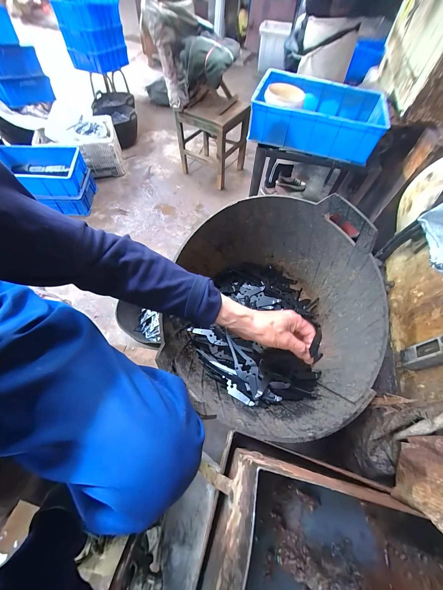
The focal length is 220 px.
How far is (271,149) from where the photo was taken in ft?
3.253

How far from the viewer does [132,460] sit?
195 mm

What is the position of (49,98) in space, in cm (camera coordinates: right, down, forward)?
(-143.4, -164.1, 187.4)

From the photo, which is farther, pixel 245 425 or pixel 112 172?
pixel 112 172

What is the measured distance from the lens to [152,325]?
3.879 feet

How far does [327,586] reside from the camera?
26.6 centimetres

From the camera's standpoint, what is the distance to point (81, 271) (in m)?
0.259

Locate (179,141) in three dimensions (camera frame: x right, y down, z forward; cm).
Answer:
(-33.7, -124.7, 182.0)

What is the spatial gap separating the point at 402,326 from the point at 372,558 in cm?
36.8

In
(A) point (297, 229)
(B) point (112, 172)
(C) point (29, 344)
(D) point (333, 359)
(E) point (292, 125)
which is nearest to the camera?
(C) point (29, 344)

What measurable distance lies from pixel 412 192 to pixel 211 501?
0.750m

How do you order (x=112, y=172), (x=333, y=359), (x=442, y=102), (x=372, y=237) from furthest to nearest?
1. (x=112, y=172)
2. (x=333, y=359)
3. (x=372, y=237)
4. (x=442, y=102)

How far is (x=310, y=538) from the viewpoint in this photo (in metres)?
0.324

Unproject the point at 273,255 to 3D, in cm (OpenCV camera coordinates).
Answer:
(13.6, -10.4, 58.9)

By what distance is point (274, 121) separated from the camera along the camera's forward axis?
89.9 centimetres

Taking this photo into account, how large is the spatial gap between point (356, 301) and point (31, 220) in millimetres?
509

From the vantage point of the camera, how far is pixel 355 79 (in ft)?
4.280

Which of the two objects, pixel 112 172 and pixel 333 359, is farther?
pixel 112 172

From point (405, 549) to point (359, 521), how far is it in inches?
2.14

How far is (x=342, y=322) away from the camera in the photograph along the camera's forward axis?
0.480m

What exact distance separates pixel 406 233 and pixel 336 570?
0.558 m

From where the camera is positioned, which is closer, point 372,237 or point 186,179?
point 372,237

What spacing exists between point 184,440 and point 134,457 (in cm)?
4.6
